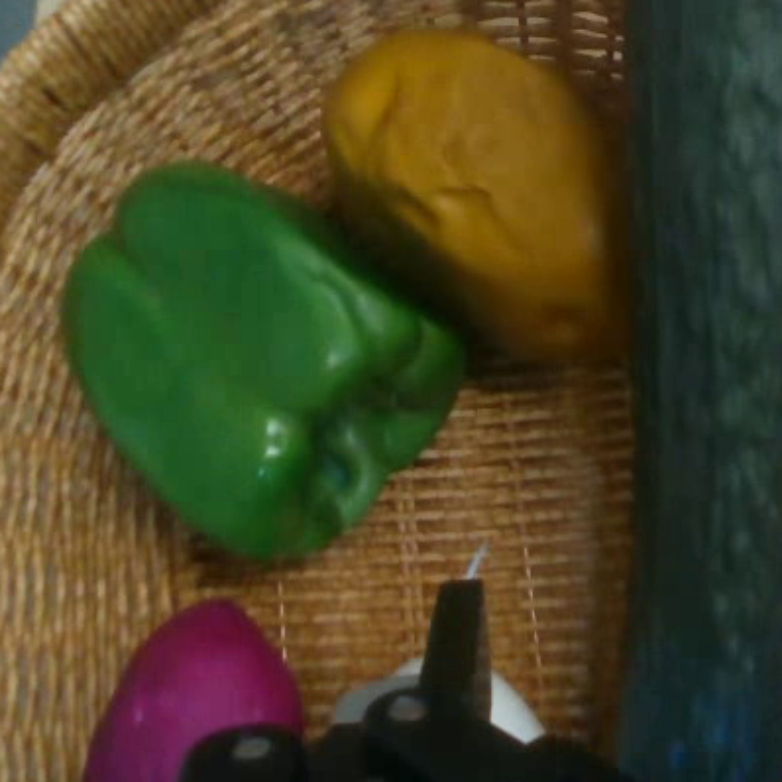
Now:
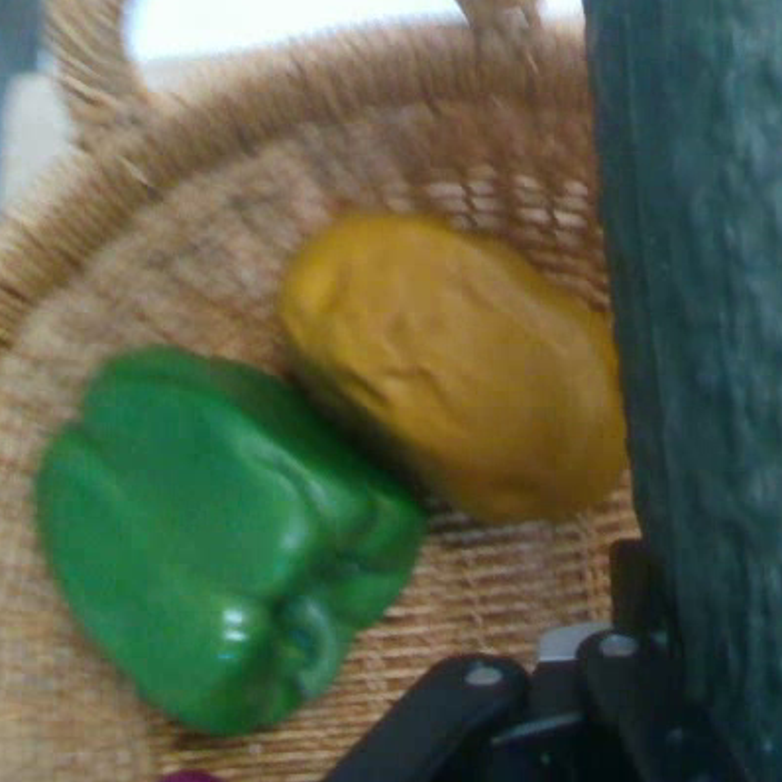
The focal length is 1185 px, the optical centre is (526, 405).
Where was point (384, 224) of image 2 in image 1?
[442, 38]
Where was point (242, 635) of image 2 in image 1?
[281, 450]
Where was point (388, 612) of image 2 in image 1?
[422, 454]
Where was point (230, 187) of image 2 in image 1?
[282, 7]
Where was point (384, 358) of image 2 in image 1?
[438, 175]
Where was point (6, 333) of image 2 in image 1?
[45, 143]
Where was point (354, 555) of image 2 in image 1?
[396, 385]
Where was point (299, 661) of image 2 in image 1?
[335, 489]
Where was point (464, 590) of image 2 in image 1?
[502, 434]
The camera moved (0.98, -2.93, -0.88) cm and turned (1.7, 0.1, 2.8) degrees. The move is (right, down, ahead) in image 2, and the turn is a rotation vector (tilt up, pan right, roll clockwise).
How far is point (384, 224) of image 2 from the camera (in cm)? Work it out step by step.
Same point in image 1: (442, 38)
Lens distortion: small
Corrected for the turn = (442, 38) rotated by (-1.7, -0.1, -2.8) degrees = (424, 81)
Shift in y = 81 − 224 = -143 px
Pixels from centre = 81 − 405 = -324 px
Depth = (focal length × move down − pixels from centre × move ahead) ÷ shift = (1185 × (-2.93) − (-324) × (-0.88)) ÷ (-143) = (-3472.05 − 285.12) ÷ (-143) = -3757.17 ÷ (-143) = 26.3 cm
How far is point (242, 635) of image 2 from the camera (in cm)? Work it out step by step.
Same point in image 1: (281, 450)
Lens distortion: small
Corrected for the turn = (281, 450) rotated by (-1.7, -0.1, -2.8) degrees = (282, 497)
Shift in y = 497 − 635 = -138 px
Pixels from centre = 497 − 405 = 92 px
Depth = (focal length × move down − pixels from centre × move ahead) ÷ shift = (1185 × (-2.93) − 92 × (-0.88)) ÷ (-138) = (-3472.05 − (-80.96)) ÷ (-138) = -3391.09 ÷ (-138) = 24.6 cm
